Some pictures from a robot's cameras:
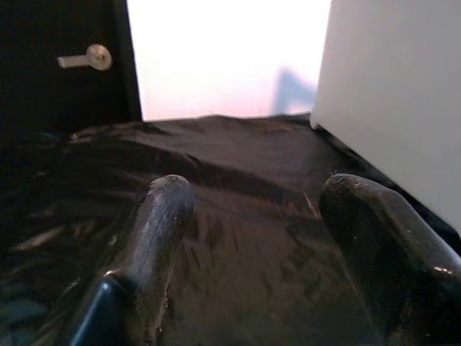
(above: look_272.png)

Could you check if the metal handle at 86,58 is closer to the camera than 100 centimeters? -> yes
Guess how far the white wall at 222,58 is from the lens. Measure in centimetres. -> 75.0 centimeters
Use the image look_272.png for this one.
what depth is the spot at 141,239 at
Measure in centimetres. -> 6.3 centimeters
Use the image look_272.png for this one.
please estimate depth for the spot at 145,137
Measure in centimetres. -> 56.1 centimeters
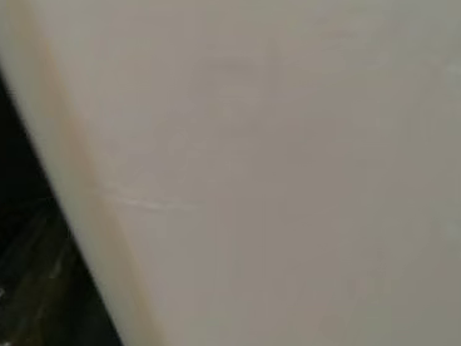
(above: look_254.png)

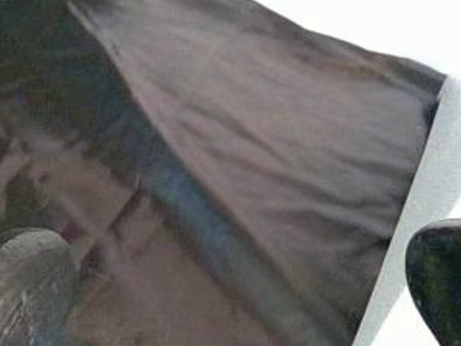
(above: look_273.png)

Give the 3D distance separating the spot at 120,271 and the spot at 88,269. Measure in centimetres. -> 1.2 centimeters
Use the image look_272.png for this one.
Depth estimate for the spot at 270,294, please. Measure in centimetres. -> 23.6 centimeters
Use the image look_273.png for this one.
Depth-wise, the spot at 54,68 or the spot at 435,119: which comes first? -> the spot at 54,68
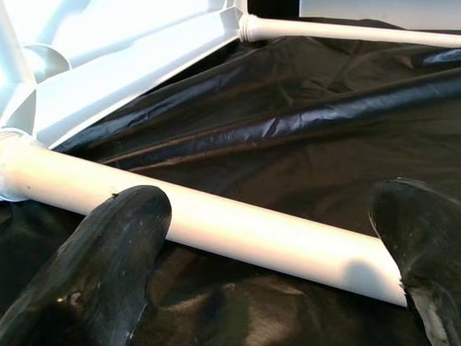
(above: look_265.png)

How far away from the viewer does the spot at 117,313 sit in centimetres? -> 7.0 centimeters
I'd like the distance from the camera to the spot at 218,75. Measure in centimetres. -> 41.0 centimeters
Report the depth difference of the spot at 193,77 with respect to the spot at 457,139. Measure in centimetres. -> 12.8 centimeters
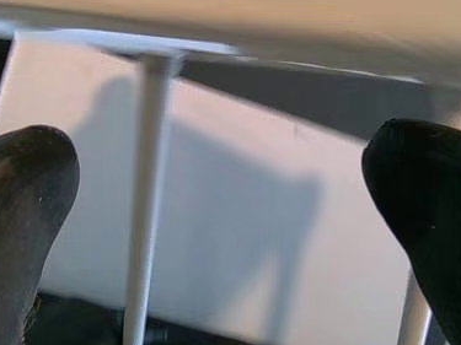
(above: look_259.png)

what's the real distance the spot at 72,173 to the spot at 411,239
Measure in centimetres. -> 6.3 centimeters
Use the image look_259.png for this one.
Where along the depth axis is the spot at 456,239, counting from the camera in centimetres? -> 7.9 centimeters
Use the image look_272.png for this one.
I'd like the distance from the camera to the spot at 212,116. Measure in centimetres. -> 69.7 centimeters
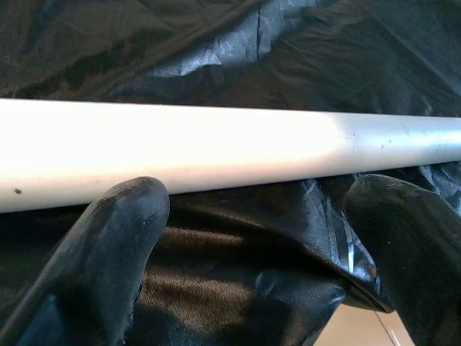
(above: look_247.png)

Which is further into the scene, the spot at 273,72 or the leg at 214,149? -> the spot at 273,72
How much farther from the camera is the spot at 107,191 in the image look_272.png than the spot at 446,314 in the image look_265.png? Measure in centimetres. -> 31.5 centimeters
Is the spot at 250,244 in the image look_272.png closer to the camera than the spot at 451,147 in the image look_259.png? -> no
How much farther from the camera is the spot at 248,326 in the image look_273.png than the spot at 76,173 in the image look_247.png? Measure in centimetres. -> 11.4 centimeters
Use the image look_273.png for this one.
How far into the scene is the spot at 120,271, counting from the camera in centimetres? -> 22.6 centimeters
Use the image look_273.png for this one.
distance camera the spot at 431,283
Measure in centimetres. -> 9.6 centimeters
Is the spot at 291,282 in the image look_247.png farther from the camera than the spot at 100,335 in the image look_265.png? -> yes
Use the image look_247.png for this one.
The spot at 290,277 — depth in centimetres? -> 12.7 centimeters
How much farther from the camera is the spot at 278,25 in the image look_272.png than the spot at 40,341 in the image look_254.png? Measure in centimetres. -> 69.9 centimeters
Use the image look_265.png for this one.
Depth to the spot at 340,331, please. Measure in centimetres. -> 15.2 centimeters
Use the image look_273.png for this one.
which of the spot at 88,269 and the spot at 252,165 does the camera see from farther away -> the spot at 252,165
